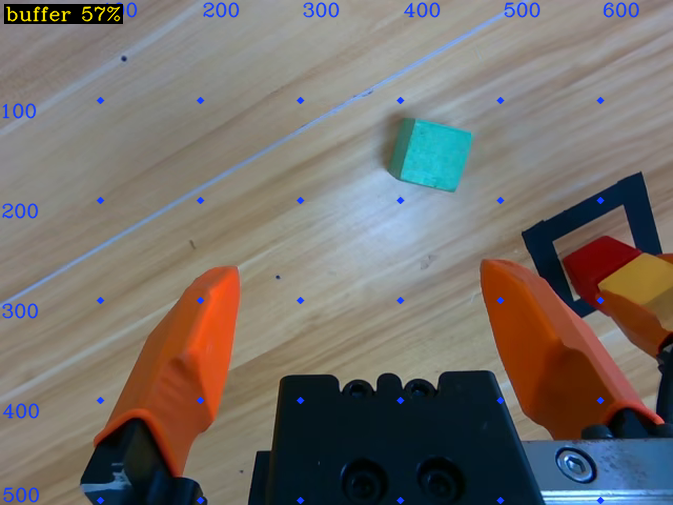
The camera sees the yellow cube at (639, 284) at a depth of 11.2 in.
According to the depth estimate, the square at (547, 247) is 13.4 in from the camera.
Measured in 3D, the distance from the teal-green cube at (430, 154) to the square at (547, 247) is 5.8 in.
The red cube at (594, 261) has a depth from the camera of 12.7 in.
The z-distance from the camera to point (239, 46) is 10.9 in.
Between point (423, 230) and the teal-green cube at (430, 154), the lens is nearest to the teal-green cube at (430, 154).
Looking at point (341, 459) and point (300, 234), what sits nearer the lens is point (341, 459).
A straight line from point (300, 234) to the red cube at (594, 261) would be 9.1 in long.
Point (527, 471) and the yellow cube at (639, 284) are 11.3 in apart.
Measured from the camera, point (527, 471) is 2.5 in away.
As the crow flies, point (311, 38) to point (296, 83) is 1.2 in.
